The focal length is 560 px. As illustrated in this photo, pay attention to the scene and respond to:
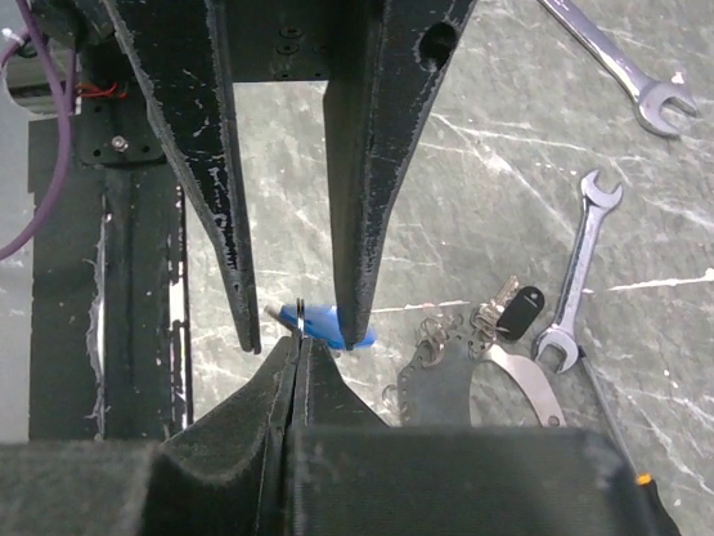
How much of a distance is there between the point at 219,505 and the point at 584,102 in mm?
520

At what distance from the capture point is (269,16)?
0.138 m

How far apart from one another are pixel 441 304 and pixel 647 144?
0.750 ft

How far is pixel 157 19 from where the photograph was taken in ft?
0.316

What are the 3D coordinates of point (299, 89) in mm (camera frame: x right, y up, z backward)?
(-51, 154, -484)

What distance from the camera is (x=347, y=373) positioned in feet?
1.384

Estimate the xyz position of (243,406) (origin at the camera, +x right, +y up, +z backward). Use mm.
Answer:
(-19, -24, -93)

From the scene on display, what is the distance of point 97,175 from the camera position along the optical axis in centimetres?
44.6

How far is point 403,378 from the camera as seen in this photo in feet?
1.386

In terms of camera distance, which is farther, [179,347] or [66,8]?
[179,347]

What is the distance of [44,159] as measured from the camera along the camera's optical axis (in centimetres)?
44.8

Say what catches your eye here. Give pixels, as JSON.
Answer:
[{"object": "small thin metal ring", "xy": [300, 313]}]

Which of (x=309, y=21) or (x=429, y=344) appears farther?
(x=429, y=344)

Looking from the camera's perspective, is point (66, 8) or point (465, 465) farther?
point (66, 8)

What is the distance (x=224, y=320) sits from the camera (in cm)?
42.7

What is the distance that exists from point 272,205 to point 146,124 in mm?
126

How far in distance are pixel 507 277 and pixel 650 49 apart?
0.255 m

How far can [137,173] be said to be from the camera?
452mm
